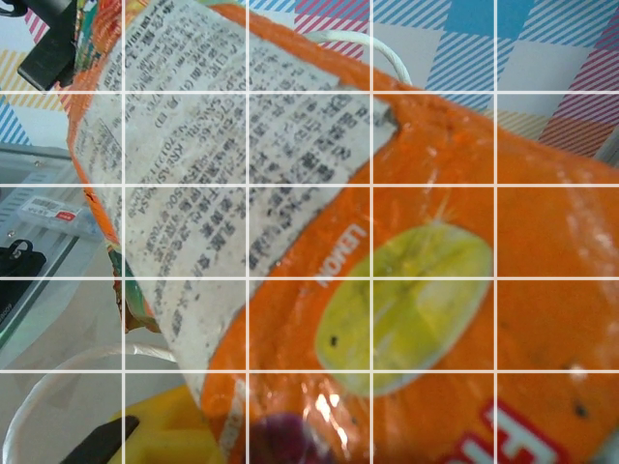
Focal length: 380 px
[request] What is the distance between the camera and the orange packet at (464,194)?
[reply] 2.0 in
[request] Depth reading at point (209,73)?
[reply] 2.6 in
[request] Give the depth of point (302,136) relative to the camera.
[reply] 2.2 in
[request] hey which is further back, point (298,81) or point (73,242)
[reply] Point (73,242)
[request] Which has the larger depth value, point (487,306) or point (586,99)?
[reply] Point (586,99)
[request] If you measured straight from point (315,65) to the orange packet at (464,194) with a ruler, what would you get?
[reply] 1.2 in
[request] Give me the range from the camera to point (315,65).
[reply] 2.4 in
